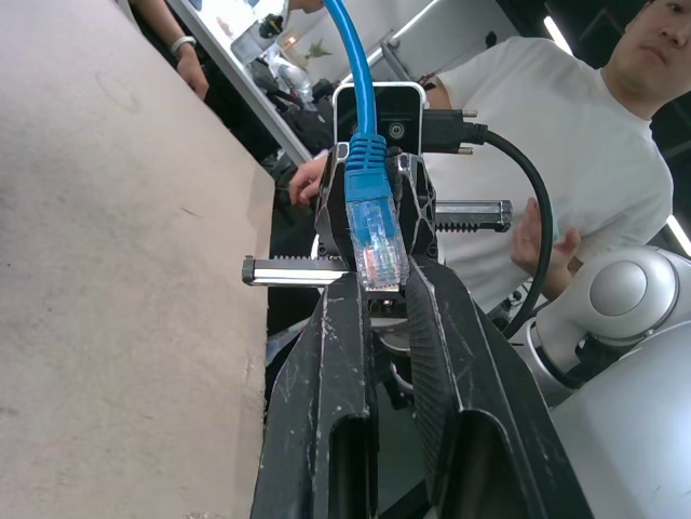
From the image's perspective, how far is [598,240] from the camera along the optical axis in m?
0.786

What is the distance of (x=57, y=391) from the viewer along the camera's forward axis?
0.199 m

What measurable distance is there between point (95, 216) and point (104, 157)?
0.275 feet

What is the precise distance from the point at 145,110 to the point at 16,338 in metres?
0.353

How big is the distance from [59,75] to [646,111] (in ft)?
2.951

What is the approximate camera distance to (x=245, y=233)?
1.641 ft

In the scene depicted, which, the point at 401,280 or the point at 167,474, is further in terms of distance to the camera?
the point at 167,474

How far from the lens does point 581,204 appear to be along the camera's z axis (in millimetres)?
766

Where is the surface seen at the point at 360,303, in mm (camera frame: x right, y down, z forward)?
(3, 8, 79)

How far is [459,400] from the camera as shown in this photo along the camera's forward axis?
0.200ft

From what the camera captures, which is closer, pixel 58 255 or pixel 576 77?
pixel 58 255

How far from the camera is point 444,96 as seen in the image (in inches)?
33.18

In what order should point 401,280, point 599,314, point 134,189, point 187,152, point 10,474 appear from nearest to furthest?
point 401,280
point 10,474
point 599,314
point 134,189
point 187,152

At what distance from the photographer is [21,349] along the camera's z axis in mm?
196

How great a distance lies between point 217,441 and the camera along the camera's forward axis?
0.266 metres

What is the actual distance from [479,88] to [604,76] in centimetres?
22.1

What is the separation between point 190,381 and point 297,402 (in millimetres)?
240

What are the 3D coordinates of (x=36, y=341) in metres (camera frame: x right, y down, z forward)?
(-0.151, 0.040, 0.204)

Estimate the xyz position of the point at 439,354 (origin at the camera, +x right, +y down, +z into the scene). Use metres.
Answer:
(0.015, 0.015, 0.067)

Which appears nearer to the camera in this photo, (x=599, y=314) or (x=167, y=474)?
(x=167, y=474)

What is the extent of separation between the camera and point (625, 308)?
287 millimetres

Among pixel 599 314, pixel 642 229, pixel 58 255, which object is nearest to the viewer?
pixel 58 255

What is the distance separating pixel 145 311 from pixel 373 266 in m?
0.230
